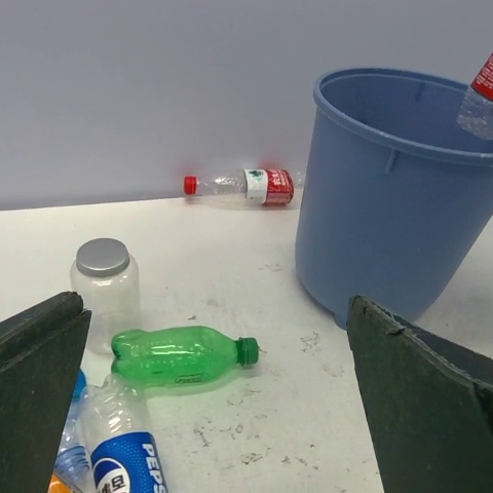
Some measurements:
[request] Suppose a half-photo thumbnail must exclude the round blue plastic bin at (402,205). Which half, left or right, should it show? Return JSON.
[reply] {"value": "left"}
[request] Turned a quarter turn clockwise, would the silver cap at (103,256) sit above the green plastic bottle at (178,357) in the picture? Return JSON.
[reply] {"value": "yes"}
